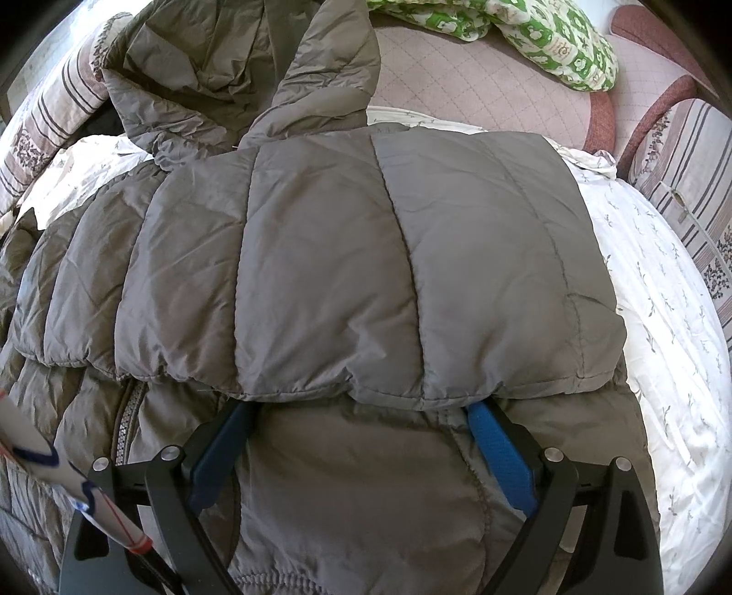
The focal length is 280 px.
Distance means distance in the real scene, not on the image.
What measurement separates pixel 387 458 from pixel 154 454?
94mm

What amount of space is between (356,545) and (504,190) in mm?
163

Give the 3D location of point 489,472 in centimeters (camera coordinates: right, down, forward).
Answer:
(4.7, 5.7, 8.3)

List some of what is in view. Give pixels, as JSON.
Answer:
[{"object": "grey puffer jacket", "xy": [366, 256]}]

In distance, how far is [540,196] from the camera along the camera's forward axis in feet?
0.39

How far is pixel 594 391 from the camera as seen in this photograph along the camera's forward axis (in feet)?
0.30

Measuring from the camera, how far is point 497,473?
0.242 feet

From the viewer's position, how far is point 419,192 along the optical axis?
0.12m

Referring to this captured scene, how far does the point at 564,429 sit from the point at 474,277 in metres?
0.07

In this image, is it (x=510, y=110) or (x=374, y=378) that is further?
(x=510, y=110)

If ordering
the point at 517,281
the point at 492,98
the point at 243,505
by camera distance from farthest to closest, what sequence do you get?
the point at 492,98 > the point at 517,281 > the point at 243,505

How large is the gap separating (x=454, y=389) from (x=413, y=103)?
361 mm

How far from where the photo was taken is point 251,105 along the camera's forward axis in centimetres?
22.8

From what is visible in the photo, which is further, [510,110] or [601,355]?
[510,110]

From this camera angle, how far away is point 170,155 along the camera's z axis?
194 millimetres

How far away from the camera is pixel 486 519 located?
0.07 metres

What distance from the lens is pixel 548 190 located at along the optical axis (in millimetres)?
123

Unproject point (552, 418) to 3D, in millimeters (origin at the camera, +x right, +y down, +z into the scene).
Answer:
(77, 41, 89)
